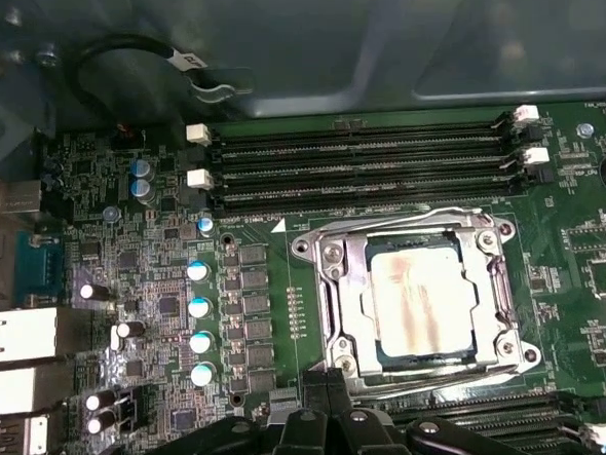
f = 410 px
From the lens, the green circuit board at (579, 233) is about 0.190 m away.
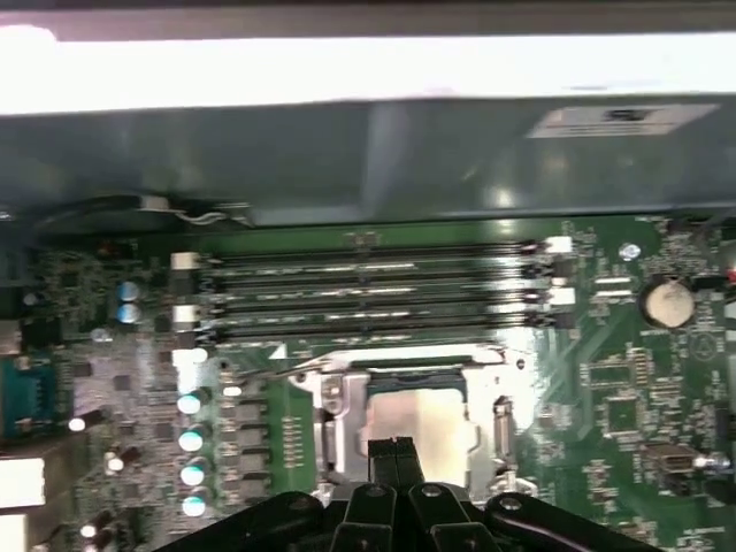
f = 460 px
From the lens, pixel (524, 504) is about 0.109 m away.
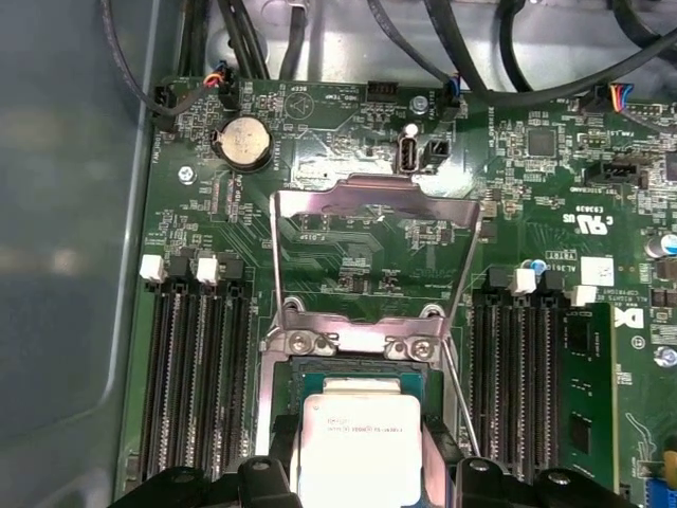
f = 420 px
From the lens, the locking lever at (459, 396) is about 0.160 m away.
